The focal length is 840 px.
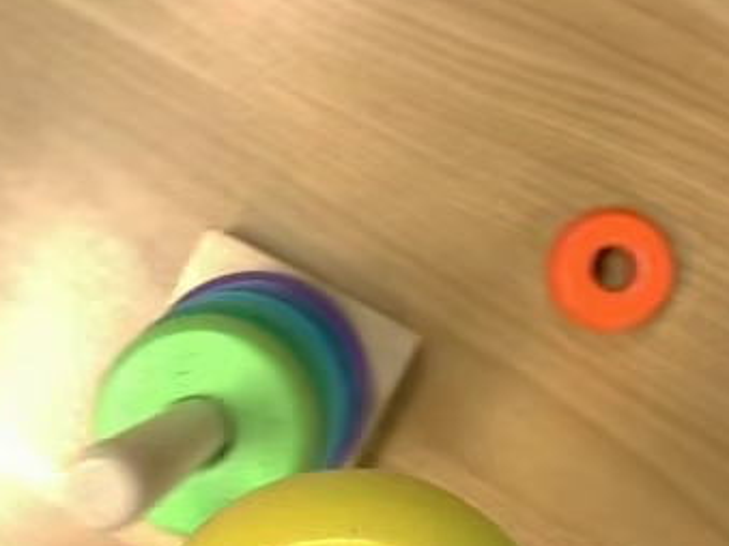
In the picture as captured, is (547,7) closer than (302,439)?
No

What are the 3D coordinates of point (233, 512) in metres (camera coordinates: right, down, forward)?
(-0.015, 0.027, 0.093)

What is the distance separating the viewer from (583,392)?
1.005 feet

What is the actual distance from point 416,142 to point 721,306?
0.414 feet

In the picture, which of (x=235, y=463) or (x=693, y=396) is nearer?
(x=235, y=463)

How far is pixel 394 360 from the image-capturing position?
0.289 m

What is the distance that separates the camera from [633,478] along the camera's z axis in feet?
0.999

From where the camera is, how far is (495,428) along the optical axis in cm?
30.7

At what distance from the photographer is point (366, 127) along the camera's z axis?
0.312 m

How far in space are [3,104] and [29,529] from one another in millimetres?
163

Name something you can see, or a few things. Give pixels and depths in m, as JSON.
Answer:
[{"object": "peg", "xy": [151, 458], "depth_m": 0.138}]

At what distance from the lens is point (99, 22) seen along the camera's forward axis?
317 millimetres

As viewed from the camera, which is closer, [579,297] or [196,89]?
[579,297]

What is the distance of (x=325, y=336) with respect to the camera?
24.8 cm

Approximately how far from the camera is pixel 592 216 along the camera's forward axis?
291 mm

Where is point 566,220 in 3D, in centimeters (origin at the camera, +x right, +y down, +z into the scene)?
(7.3, -1.9, 30.9)

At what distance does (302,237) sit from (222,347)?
0.126 meters
